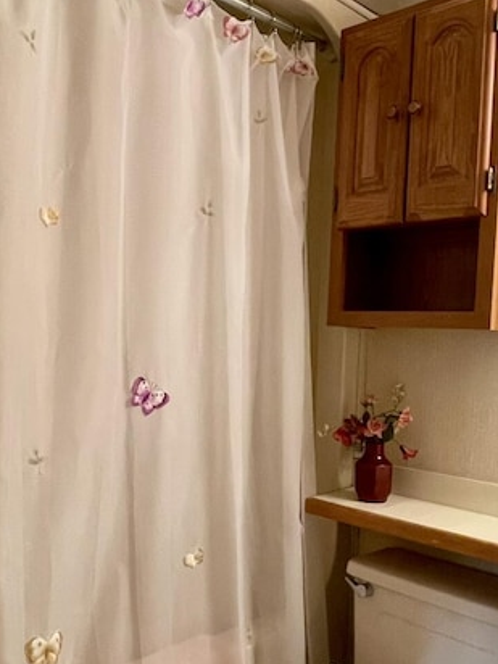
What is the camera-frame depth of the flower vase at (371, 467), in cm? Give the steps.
Edges: (375, 438), (372, 503)
Real size parallel to the image plane ≈ 17.4 cm
Size in the image = √((375 - 372)² + (503 - 438)²) = 65 px
Focal length ≈ 670 px
Distance = focal length · real size / size in the image = 670 · 17.4 / 65 = 179.4 cm
